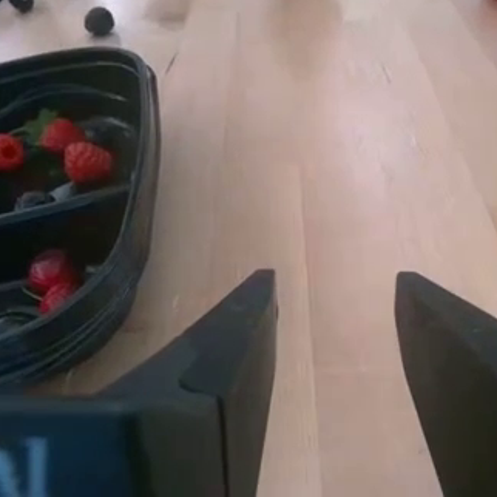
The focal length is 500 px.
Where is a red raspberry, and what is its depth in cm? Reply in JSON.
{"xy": [2, 147], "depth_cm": 30.7}
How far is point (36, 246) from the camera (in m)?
0.235
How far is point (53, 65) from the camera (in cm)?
31.9
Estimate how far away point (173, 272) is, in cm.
24.5
